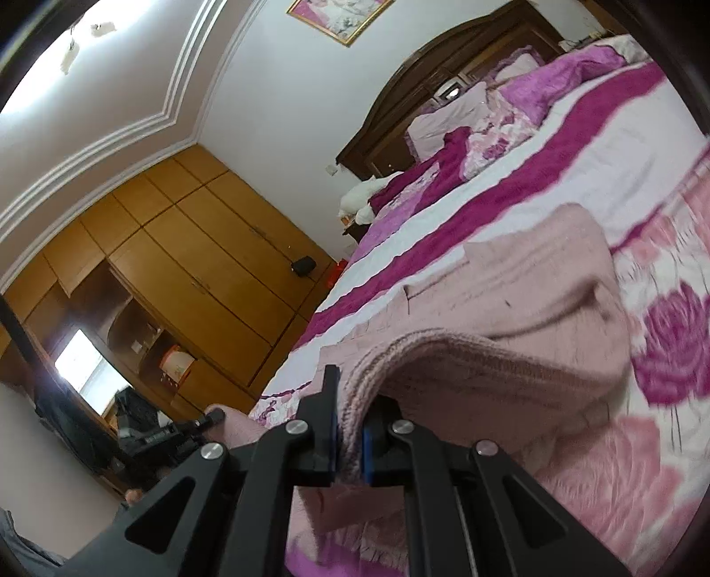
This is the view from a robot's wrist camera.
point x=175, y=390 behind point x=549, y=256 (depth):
62.9 inches
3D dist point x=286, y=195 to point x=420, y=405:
107.2 inches
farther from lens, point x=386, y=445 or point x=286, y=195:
point x=286, y=195
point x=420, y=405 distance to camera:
4.2 inches
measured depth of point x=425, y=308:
15.2 inches
